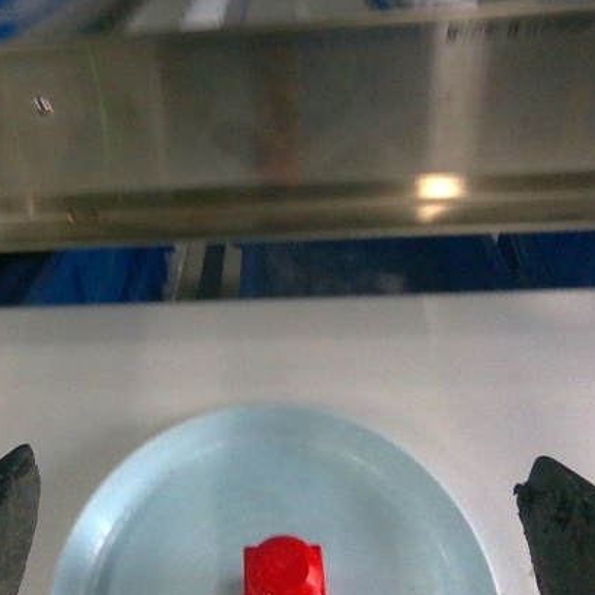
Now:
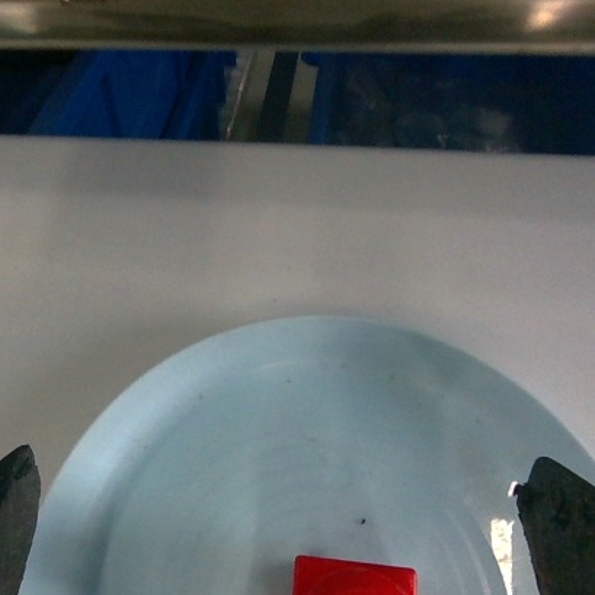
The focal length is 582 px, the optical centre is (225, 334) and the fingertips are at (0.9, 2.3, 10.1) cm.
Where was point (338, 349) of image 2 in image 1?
[265, 429]
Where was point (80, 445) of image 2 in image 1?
[85, 512]
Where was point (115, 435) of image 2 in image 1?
[110, 503]
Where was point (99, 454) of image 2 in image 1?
[99, 518]
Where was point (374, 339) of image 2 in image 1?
[289, 419]
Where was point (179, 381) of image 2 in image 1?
[154, 460]
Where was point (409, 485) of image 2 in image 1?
[320, 516]
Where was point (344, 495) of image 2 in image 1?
[278, 527]
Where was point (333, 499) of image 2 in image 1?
[270, 530]
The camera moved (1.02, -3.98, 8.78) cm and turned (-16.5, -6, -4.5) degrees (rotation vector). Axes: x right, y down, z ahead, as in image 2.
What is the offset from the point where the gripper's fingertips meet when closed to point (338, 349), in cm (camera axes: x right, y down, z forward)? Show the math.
Same point in image 1: (265, 429)
Lens distortion: small
Without the rotation = (265, 429) rotated by (16.5, 6, 4.5) degrees = (326, 266)
Disparity in y = 266 − 349 = -83 px
Pixels from centre = 266 − 334 = -68 px
Depth = (focal length × move down − pixels from centre × move ahead) ÷ disparity = (582 × (-3.98) − (-68) × 8.78) ÷ (-83) = (-2316.36 − (-597.04)) ÷ (-83) = -1719.32 ÷ (-83) = 20.7 cm
Right of the camera = (x − centre x) × depth ÷ focal length = (338 − 225) × 20.7 ÷ 582 = 4.0 cm
Down from the camera = (y − centre y) × depth ÷ focal length = (349 − 334) × 20.7 ÷ 582 = 0.5 cm
From the fingertips = (right, down, depth) − fingertips = (4.0, 0.5, 20.7) − (0.9, 2.3, 10.1) = (3.1, -1.8, 10.6) cm
Would closing now pinch that exact spot? no
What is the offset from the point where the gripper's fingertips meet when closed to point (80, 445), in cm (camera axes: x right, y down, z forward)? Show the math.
Same point in image 1: (85, 512)
Lens distortion: small
Without the rotation = (85, 512) rotated by (16.5, 6, 4.5) degrees = (147, 329)
Disparity in y = 329 − 445 = -116 px
Pixels from centre = 329 − 334 = -5 px
Depth = (focal length × move down − pixels from centre × move ahead) ÷ disparity = (582 × (-3.98) − (-5) × 8.78) ÷ (-116) = (-2316.36 − (-43.9)) ÷ (-116) = -2272.46 ÷ (-116) = 19.6 cm
Right of the camera = (x − centre x) × depth ÷ focal length = (80 − 225) × 19.6 ÷ 582 = -4.9 cm
Down from the camera = (y − centre y) × depth ÷ focal length = (445 − 334) × 19.6 ÷ 582 = 3.7 cm
From the fingertips = (right, down, depth) − fingertips = (-4.9, 3.7, 19.6) − (0.9, 2.3, 10.1) = (-5.8, 1.4, 9.5) cm
Would closing now pinch that exact spot? no
